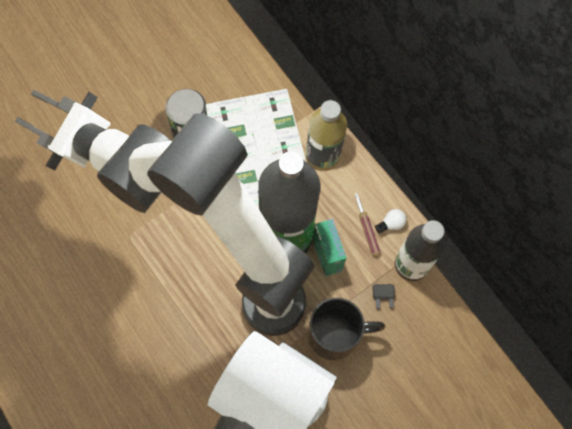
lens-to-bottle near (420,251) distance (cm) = 110.8
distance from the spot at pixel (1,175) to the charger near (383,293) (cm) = 68.3
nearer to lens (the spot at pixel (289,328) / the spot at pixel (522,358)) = spot at pixel (289,328)
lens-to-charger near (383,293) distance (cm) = 121.0
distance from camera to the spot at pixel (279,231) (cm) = 108.8
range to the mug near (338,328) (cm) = 119.6
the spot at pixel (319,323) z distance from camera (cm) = 119.8
